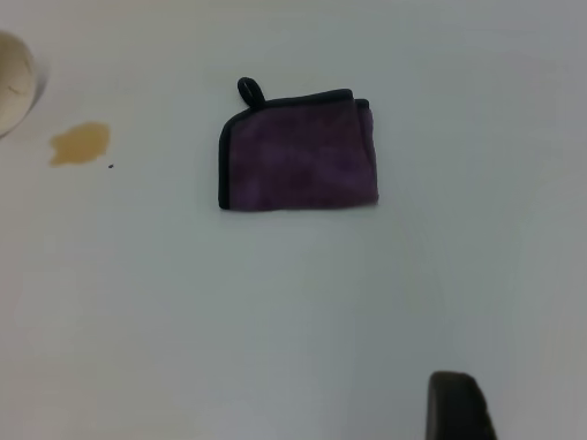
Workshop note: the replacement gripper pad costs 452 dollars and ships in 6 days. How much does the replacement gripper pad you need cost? 452 dollars
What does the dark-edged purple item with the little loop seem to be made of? It seems to be made of soft fabric, like a towel.
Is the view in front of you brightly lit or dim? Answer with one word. Dim
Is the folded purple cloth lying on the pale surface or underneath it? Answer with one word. On
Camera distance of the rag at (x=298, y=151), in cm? around 57.7 centimetres
